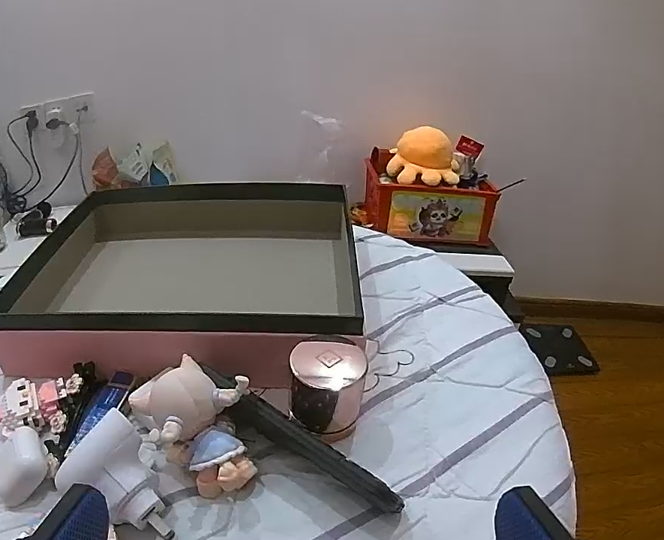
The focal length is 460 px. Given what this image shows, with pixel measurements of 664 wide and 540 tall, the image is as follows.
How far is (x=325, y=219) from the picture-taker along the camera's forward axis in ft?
1.63

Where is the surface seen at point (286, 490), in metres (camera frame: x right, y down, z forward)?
(-0.024, 0.122, 0.237)

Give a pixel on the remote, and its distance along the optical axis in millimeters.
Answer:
(316,450), 227 millimeters

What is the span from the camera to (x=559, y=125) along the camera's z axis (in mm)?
1304

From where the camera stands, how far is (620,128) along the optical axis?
1.31 metres

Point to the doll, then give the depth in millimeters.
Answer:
[199, 427], 235 millimeters

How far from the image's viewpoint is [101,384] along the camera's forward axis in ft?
0.96

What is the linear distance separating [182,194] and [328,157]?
2.523 ft

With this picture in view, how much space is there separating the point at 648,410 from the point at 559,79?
111.0 centimetres

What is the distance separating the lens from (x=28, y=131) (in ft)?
3.77

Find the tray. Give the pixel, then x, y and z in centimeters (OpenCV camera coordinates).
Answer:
(173, 320), at (-10.0, 3.0, 28.1)

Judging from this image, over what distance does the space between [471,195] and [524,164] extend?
0.36 metres

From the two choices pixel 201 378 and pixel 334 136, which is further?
pixel 334 136

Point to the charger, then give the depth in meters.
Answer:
(117, 457), 0.203 meters

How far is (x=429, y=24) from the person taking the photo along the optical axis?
1.14 metres

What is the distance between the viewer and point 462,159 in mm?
1298

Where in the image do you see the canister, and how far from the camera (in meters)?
(328, 387), 0.248 meters

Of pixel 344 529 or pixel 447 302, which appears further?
pixel 447 302

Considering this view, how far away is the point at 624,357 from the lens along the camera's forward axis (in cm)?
150.4

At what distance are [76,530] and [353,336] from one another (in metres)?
0.23

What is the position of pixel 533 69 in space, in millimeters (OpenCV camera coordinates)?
(602, -627, 1214)

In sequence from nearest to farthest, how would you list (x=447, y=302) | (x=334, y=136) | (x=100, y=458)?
(x=100, y=458) < (x=447, y=302) < (x=334, y=136)
